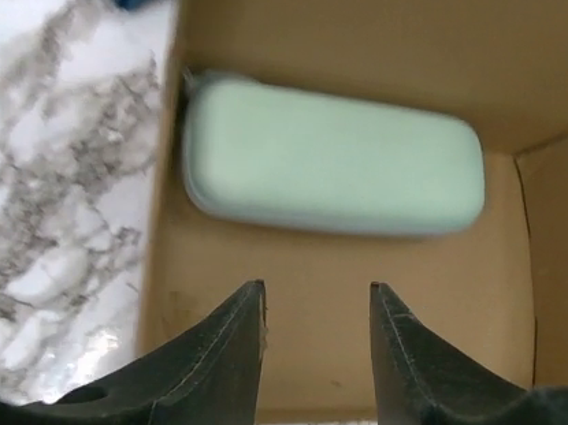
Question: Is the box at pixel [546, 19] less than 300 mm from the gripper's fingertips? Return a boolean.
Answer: True

